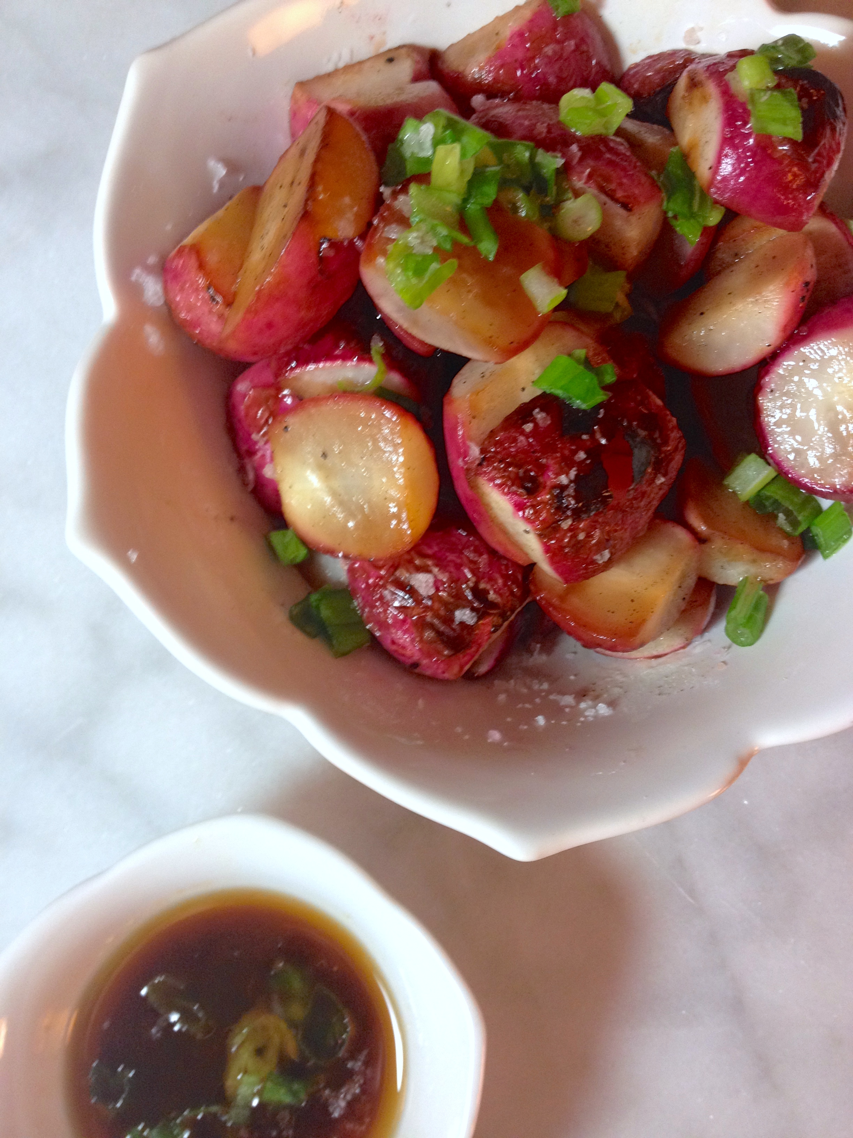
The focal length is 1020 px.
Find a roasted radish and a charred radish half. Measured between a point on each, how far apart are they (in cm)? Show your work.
Roasted radish: pixel (440, 602), depth ≈ 15.2 cm
Charred radish half: pixel (559, 457), depth ≈ 13.8 cm
Difference in the image plane ≈ 2.5 cm
Depth difference = 15.2 − 13.8 = 1.4 cm
Distance = √(difference in the image plane² + depth difference²) = √(2.5² + 1.4²) = 2.9 cm
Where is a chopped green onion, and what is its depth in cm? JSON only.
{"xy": [686, 198], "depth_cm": 14.8}
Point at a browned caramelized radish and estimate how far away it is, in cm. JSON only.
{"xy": [355, 475], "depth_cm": 14.7}
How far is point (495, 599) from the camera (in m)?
0.152
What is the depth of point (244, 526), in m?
0.158
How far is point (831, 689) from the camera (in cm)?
14.5
